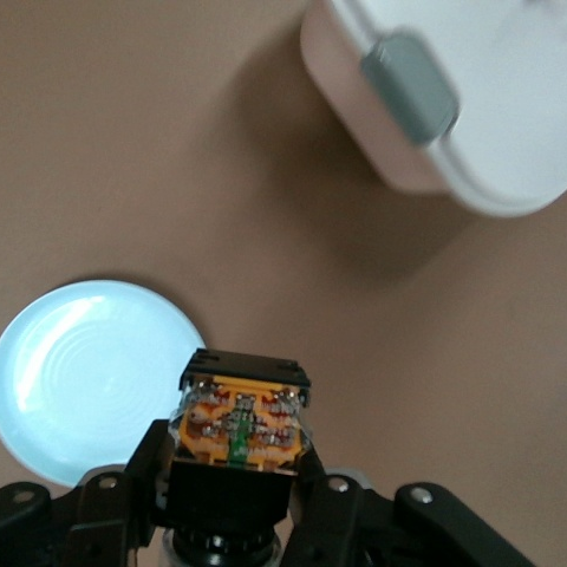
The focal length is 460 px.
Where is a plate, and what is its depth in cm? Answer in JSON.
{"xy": [85, 366], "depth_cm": 39.7}
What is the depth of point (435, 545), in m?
0.09
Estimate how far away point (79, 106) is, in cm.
37.9
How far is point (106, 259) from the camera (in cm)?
39.8
